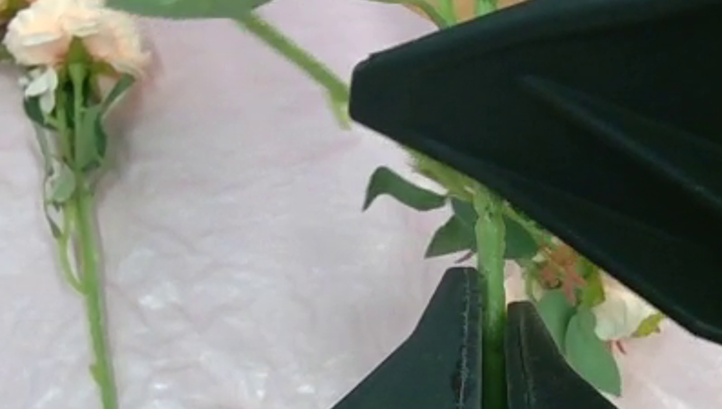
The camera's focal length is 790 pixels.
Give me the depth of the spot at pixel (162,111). Approx. 0.520 metres
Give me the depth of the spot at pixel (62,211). Approx. 0.481 metres
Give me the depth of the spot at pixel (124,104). Approx. 0.522 metres
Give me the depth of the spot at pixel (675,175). Approx. 0.112 metres
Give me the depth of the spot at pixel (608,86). Approx. 0.114 metres
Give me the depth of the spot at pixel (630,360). Approx. 0.445 metres
